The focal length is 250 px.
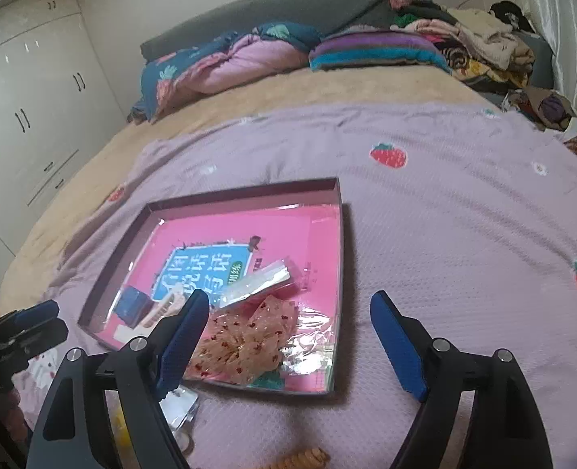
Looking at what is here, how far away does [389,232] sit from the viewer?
0.245 meters

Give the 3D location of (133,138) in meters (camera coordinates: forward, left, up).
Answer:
(1.002, 0.784, 0.480)

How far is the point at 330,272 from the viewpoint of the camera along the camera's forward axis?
23.4cm

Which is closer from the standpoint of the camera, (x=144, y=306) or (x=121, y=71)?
(x=144, y=306)

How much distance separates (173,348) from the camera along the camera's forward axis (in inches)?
2.94

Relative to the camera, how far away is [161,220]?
36.9cm

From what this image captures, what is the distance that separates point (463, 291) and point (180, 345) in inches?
8.64

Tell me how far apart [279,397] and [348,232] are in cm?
17.7

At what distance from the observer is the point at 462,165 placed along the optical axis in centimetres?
28.3

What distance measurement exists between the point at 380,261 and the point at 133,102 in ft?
9.528

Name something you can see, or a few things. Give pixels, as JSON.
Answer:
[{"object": "scrunchie", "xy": [243, 340]}, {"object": "orange spiral hair tie", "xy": [287, 465]}]

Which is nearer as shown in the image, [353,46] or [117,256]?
[117,256]

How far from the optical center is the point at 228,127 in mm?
557

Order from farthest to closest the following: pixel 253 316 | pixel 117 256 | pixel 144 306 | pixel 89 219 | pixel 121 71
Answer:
pixel 121 71, pixel 89 219, pixel 117 256, pixel 144 306, pixel 253 316

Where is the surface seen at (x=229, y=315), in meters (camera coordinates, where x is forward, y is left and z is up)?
(0.211, 0.053, -0.073)

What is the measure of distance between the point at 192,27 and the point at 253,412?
230.3 cm

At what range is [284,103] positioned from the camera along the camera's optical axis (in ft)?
2.099

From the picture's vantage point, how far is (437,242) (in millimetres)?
219
